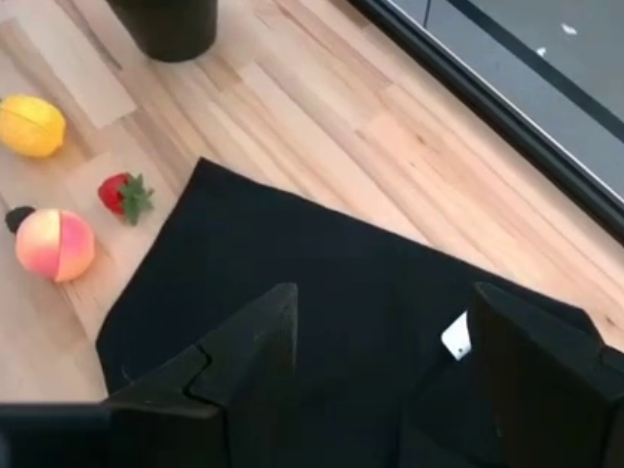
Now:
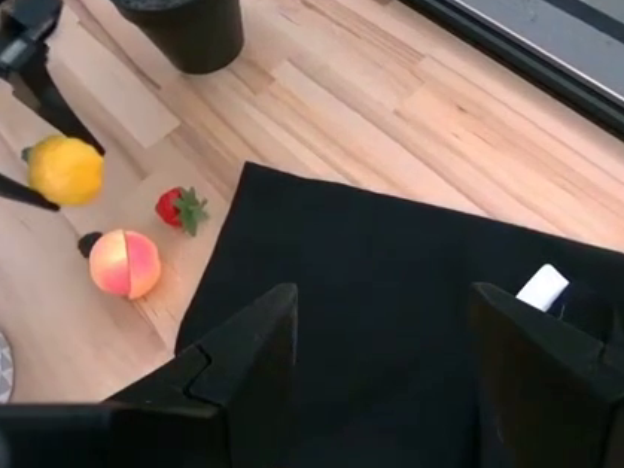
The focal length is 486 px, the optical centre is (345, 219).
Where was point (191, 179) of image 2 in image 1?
[140, 167]
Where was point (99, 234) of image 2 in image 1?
[31, 210]
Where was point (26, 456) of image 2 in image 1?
on the gripper
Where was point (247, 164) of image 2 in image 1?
[202, 160]
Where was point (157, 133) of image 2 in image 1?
[111, 114]
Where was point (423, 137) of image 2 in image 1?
[381, 161]
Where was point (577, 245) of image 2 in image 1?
[510, 284]
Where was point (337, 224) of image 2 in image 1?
[284, 234]
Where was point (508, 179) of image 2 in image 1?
[456, 214]
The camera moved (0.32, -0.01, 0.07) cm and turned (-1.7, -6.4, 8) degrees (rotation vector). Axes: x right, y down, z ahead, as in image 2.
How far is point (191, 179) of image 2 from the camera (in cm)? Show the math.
In image 1: (140, 167)
Lens distortion: small
Without the rotation = (140, 167) rotated by (1.7, 6.4, -8) degrees = (195, 179)
Disparity in x = 195 − 191 = 4 px, too small to triangulate
Depth by eye ≈ 43.9 cm
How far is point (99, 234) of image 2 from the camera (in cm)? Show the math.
In image 1: (31, 210)
Lens distortion: small
Without the rotation = (31, 210) rotated by (1.7, 6.4, -8) degrees = (104, 234)
Disparity in x = 104 − 99 = 5 px, too small to triangulate
Depth by eye ≈ 40.8 cm
